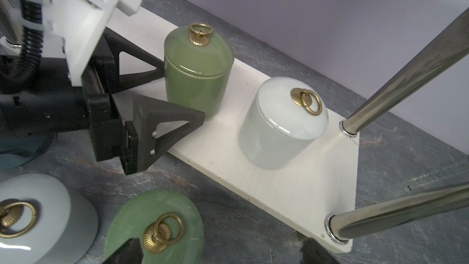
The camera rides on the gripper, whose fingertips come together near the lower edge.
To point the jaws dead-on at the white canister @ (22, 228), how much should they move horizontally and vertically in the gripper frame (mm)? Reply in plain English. Aligning the claw with the white canister @ (22, 228) in the gripper's own frame takes 151 millimeters left and 29 millimeters down.
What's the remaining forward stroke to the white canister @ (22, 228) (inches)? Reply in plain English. The along-axis distance from the fingertips to the white canister @ (22, 228) works out to 1.5 inches.
